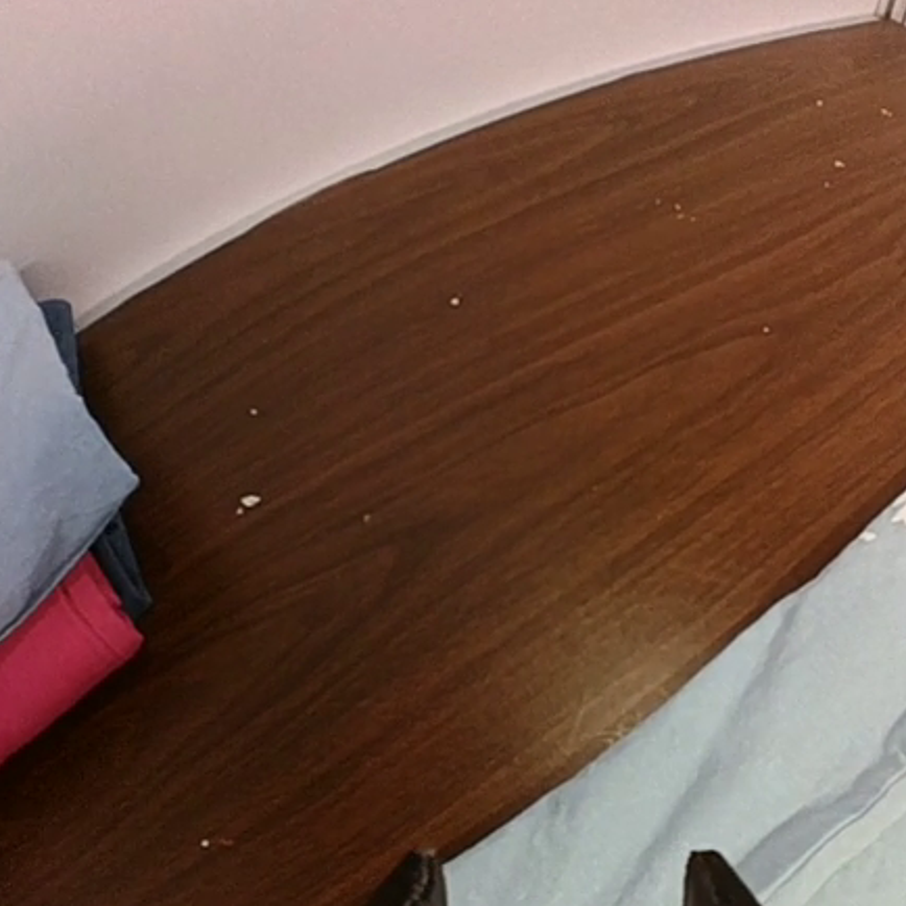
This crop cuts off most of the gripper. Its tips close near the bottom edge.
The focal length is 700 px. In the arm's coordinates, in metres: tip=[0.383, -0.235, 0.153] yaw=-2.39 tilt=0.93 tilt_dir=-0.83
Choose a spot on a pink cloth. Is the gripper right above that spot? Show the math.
Pink cloth: pixel (76, 635)
Spot straight below the gripper: (557, 877)
Gap right in the image ≈ -0.176 m
Gap up in the image ≈ 0.066 m
Image right, in the arm's axes = (cos(yaw), sin(yaw)) = (cos(-2.39), sin(-2.39)) = (-0.731, -0.683)
Image up, in the arm's axes = (-sin(yaw), cos(yaw)) = (0.683, -0.731)
Move = gap right × image right + gap up × image up = -0.176 × (-0.731, -0.683) + 0.066 × (0.683, -0.731) = (0.174, 0.072) m
Goal = tip + move = (0.383, -0.235) + (0.174, 0.072) = (0.557, -0.163) m
Distance to move = √(0.174² + 0.072²) = 0.188 m
Lined up (within 0.02 m)? 0.188 ≥ 0.02, so no
